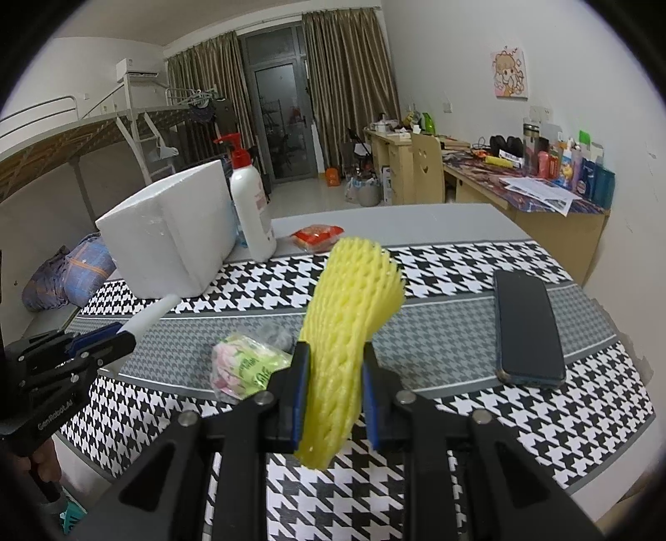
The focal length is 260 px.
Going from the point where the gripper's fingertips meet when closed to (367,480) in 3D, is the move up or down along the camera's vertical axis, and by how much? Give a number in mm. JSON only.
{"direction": "down", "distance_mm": 99}

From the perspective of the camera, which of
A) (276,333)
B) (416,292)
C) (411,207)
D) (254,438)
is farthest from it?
(411,207)

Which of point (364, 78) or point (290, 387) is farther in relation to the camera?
point (364, 78)

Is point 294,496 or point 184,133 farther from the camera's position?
point 184,133

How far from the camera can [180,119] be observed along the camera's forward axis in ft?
8.033

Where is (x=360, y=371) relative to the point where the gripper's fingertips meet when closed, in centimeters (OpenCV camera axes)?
(1.0, -0.1, -3.0)

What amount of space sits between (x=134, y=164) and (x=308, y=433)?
3.573 meters

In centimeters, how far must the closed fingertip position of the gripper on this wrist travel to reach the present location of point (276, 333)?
13.5

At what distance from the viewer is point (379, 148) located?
7.536ft

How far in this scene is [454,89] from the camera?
1.375m

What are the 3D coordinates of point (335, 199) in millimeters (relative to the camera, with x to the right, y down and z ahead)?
(21, -943, 2777)

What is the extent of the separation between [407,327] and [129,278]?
0.420 m

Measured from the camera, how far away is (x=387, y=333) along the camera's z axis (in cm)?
24.2

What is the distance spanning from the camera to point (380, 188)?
7.943ft

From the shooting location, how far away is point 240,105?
2.843 meters

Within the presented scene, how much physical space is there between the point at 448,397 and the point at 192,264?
337 mm

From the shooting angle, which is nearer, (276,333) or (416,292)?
(276,333)

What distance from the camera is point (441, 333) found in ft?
0.761

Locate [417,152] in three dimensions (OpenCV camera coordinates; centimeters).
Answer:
(39.6, -61.5, 104.3)

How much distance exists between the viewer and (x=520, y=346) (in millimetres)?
183

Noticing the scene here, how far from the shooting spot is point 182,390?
20.9 centimetres

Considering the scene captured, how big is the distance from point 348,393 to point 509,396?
16.6cm

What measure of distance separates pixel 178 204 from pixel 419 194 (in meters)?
1.180

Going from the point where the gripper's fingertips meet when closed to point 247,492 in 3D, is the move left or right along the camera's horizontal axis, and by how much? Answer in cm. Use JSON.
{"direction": "left", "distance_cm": 2.0}

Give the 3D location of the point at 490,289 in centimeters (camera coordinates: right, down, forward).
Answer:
(19.1, 0.8, 26.9)

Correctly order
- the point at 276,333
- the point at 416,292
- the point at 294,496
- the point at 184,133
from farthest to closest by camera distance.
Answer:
the point at 184,133 > the point at 416,292 > the point at 276,333 > the point at 294,496

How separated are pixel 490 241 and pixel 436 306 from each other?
0.642 ft
